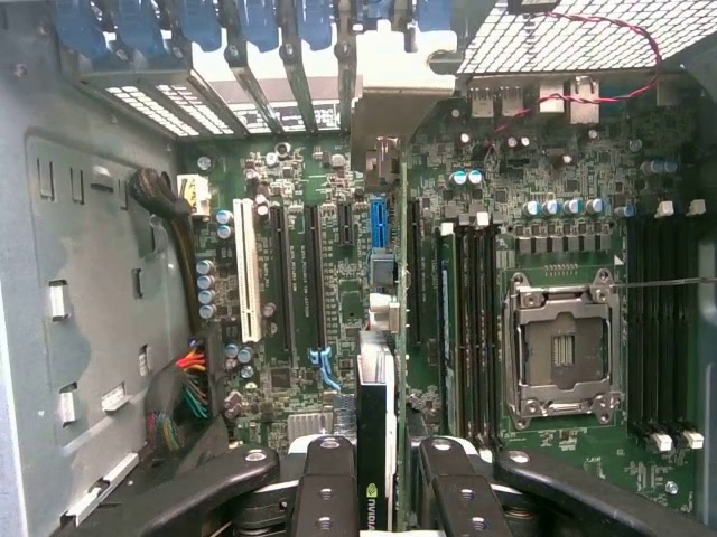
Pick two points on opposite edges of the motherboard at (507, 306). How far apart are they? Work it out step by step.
Physical size ≈ 31.7 cm
Endpoints: (201, 311), (695, 303)
Apparent size = sqrt((695 - 201)^2 + (311 - 303)^2) = 494 px
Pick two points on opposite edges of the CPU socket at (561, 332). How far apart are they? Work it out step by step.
Physical size ≈ 8.3 cm
Endpoints: (559, 286), (566, 414)
Apparent size = sqrt((566 - 559)^2 + (414 - 286)^2) = 128 px
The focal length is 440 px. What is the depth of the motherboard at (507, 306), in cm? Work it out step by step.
Depth = focal length * physical size / apparent size = 440 * 31.7 / 494 = 28.2 cm
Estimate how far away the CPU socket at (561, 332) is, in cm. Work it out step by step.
Depth = focal length * physical size / apparent size = 440 * 8.3 / 128 = 28.5 cm
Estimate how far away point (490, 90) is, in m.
0.26
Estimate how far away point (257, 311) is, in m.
0.27
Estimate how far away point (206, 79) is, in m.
0.18
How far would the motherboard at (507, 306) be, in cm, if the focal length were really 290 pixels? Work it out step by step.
Depth = focal length * physical size / apparent size = 290 * 31.7 / 494 = 18.6 cm
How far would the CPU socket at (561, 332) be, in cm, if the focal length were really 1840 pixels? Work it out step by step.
Depth = focal length * physical size / apparent size = 1840 * 8.3 / 128 = 119.3 cm
